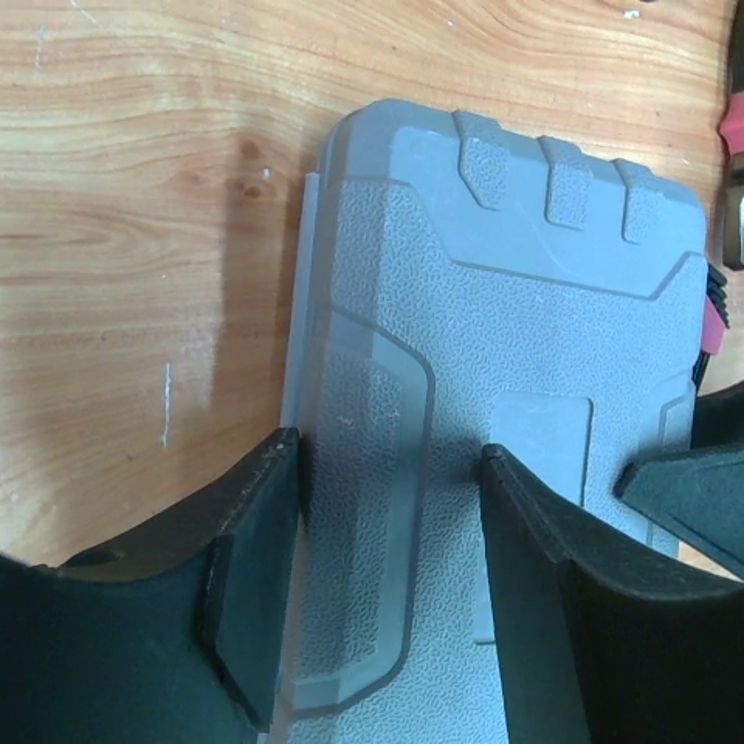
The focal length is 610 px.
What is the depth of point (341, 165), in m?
0.138
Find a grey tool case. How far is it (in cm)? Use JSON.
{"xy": [501, 287], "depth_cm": 15.0}
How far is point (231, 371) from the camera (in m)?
0.167
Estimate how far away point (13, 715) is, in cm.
4.3
